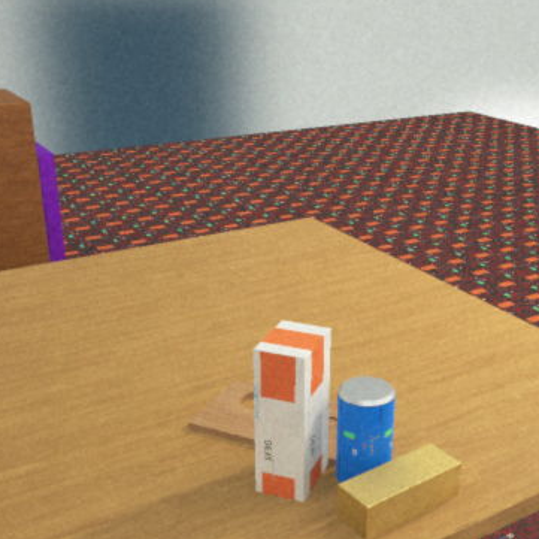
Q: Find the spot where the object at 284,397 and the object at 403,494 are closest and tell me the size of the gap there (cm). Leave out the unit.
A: 4.5
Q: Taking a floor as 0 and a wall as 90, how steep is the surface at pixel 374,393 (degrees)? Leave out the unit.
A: 1
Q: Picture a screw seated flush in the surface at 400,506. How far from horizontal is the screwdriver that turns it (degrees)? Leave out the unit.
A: 0
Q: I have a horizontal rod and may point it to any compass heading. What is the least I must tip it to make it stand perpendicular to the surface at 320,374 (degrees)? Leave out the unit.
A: 0
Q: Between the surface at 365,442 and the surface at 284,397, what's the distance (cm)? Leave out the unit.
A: 11.0
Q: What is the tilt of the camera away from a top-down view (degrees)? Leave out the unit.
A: 69
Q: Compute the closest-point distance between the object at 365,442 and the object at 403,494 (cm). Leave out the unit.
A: 0.8
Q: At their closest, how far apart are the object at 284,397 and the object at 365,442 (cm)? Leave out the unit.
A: 1.6
